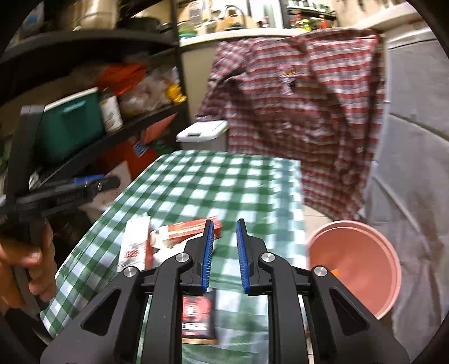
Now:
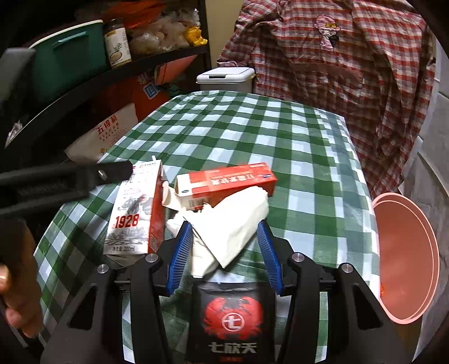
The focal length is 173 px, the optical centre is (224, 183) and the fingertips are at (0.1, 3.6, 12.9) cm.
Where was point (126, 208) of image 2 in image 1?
[131, 246]
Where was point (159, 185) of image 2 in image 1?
[149, 233]
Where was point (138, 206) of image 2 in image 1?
[138, 245]
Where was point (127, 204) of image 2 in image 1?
[131, 244]
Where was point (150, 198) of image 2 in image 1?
[144, 240]
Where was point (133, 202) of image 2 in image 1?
[134, 243]
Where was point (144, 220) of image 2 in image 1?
[141, 253]
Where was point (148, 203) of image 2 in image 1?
[143, 244]
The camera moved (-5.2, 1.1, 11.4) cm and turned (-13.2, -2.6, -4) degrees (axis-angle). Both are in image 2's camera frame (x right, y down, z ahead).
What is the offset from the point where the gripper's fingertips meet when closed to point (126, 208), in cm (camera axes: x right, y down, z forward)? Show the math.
Match in image 1: (131, 246)
Lens distortion: too large to triangulate
Depth ≈ 14.7 cm
Right of the camera ≈ -9.5 cm
Down from the camera ≈ 2.4 cm
From the fingertips = (right, down, depth) − fingertips = (-9.5, 2.4, 14.7) − (0.1, 3.6, 12.9) = (-9.6, -1.2, 1.8) cm
Is that point where the fingertips would close? no
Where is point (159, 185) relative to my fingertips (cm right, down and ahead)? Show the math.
Match in image 1: (149, 233)
Lens distortion: too large to triangulate
Depth ≈ 17.9 cm
Right of the camera ≈ -7.0 cm
Down from the camera ≈ 0.2 cm
From the fingertips = (right, down, depth) − fingertips = (-7.0, 0.2, 17.9) − (0.1, 3.6, 12.9) = (-7.1, -3.4, 5.0) cm
Is that point where the fingertips would close? no
